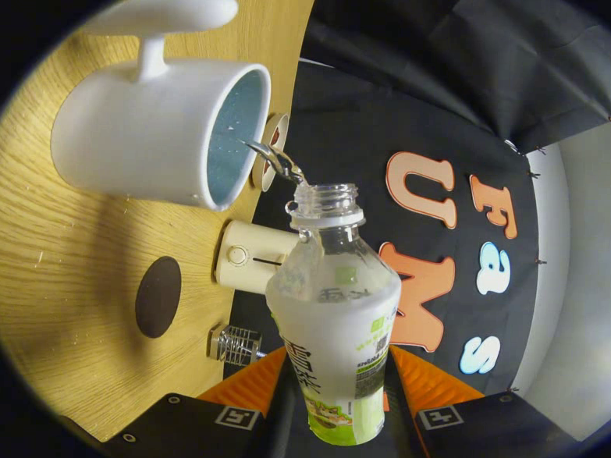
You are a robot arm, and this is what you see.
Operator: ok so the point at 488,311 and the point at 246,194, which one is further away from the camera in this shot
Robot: point at 488,311
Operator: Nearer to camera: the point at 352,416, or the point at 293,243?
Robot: point at 352,416
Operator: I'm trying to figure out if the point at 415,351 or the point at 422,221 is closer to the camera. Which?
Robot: point at 415,351
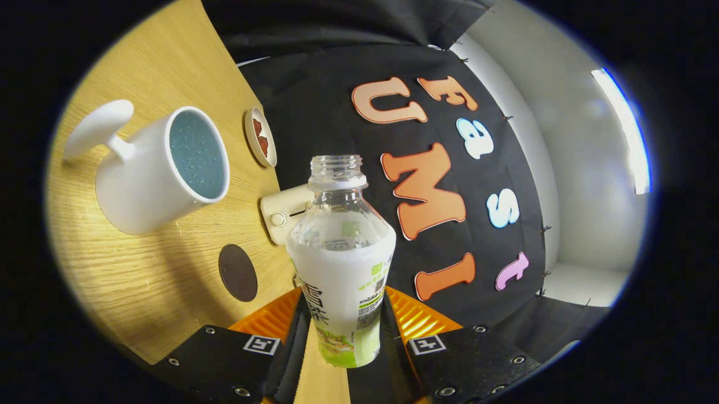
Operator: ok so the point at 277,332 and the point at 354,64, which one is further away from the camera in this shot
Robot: point at 354,64
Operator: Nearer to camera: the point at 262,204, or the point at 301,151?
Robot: point at 262,204
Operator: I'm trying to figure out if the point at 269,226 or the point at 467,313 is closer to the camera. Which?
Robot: point at 269,226
